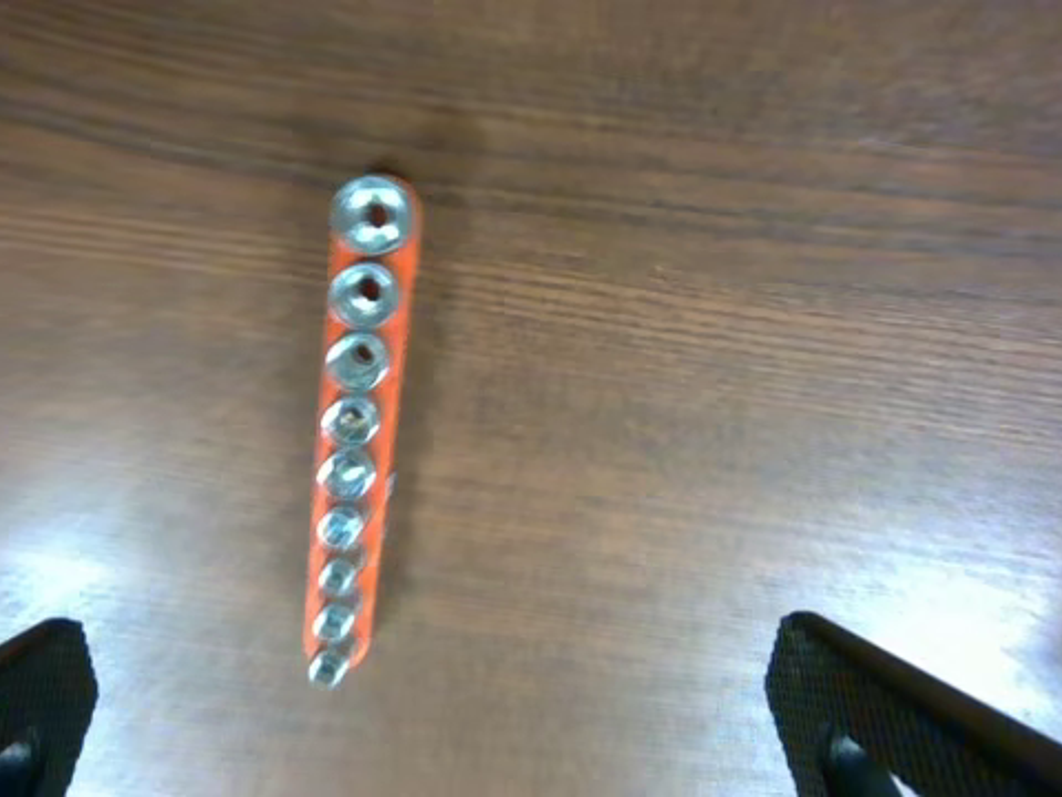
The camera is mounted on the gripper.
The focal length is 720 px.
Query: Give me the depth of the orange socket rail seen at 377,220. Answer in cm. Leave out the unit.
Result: 15.0
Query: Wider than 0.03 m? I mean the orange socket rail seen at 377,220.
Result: no
